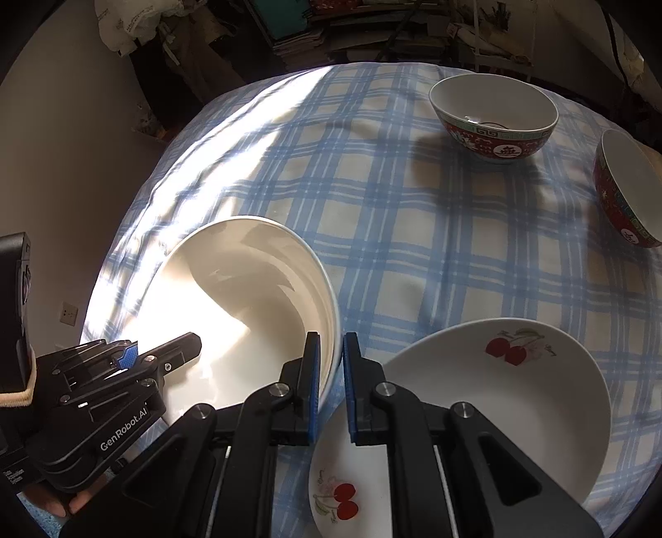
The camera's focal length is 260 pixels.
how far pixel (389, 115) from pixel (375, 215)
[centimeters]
About 12.4 cm.
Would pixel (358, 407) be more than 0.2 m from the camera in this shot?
No
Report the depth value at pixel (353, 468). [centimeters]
Pixel (353, 468) sits about 12.2 cm away.
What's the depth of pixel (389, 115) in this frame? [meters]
The camera is 0.216 m from pixel (389, 115).
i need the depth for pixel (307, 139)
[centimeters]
About 23.7 cm from the camera.
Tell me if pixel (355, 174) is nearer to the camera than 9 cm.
No
